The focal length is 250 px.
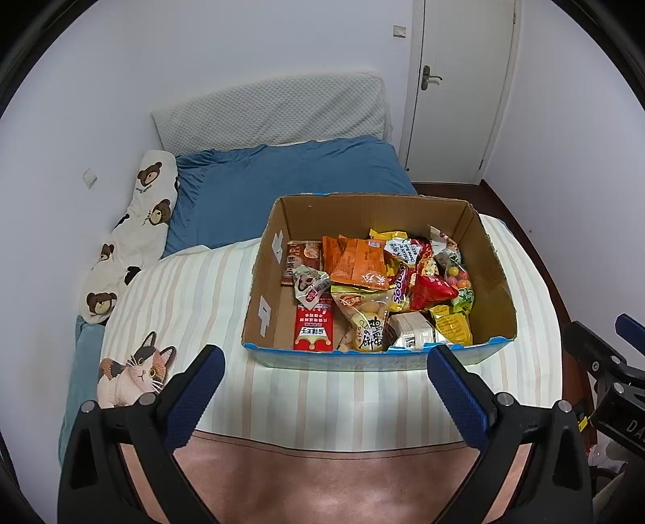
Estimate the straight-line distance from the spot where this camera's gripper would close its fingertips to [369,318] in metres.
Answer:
0.162

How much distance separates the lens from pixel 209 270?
417 mm

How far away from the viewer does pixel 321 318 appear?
335 millimetres

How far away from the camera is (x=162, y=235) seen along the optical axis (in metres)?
0.891

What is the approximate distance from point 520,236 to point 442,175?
72.3 centimetres

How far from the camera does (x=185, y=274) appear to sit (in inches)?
16.37

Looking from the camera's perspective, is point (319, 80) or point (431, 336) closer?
point (431, 336)

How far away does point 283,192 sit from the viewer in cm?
101.1

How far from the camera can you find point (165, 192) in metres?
0.980

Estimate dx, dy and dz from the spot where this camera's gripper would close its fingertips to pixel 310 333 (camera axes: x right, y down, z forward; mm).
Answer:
(-23, 37, 191)

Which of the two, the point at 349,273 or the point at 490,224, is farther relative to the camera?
the point at 490,224

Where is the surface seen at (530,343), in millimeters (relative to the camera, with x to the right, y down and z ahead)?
(372, 119, 333)

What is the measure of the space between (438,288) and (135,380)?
49.9cm

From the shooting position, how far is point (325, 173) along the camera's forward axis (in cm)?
105.6

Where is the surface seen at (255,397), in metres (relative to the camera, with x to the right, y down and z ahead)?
(-0.105, 0.170, 0.316)

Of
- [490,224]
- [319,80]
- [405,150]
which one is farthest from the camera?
[405,150]

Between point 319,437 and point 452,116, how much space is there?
5.629 ft

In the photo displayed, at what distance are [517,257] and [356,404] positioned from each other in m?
0.447

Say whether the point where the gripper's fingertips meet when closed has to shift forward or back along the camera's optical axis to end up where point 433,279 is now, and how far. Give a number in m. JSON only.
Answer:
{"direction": "forward", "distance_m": 0.178}

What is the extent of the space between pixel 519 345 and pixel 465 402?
39.6 cm

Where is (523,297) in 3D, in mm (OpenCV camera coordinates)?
(381, 36, 376)

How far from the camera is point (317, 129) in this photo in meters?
1.251

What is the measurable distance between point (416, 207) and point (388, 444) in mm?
347

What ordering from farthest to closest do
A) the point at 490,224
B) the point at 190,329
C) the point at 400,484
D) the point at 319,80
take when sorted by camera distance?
the point at 319,80 → the point at 490,224 → the point at 190,329 → the point at 400,484

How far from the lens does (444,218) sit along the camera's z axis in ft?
1.181

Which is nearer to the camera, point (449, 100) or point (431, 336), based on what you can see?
point (431, 336)

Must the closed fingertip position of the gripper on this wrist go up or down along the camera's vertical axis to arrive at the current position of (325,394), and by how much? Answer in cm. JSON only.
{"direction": "down", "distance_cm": 12.8}
